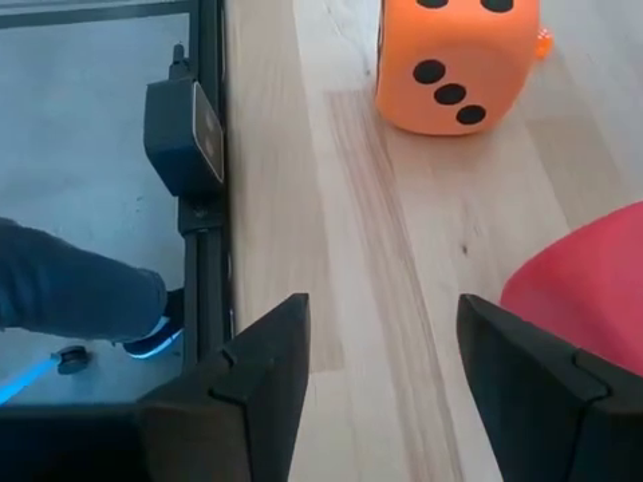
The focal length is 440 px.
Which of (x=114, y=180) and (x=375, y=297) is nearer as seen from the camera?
(x=375, y=297)

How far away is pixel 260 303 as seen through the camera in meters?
0.23

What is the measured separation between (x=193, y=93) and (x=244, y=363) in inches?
7.44

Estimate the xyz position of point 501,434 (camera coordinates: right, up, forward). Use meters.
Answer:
(0.035, -0.038, 0.083)

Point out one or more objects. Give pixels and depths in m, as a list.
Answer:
- orange die (460, 60): 0.218 m

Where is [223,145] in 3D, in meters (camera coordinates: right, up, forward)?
(-0.058, 0.057, 0.262)

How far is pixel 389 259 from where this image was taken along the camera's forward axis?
0.794 ft

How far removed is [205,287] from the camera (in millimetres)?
238

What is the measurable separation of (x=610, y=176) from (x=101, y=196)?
1261 mm

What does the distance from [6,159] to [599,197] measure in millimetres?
1510

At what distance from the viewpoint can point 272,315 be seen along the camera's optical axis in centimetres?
9.0

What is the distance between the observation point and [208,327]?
0.747 feet

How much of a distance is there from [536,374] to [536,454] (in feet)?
0.04

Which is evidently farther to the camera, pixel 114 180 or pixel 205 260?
pixel 114 180

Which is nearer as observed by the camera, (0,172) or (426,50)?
(426,50)

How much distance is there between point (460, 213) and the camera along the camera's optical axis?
25.2 centimetres

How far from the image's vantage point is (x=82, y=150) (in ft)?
4.28

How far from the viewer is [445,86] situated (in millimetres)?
233
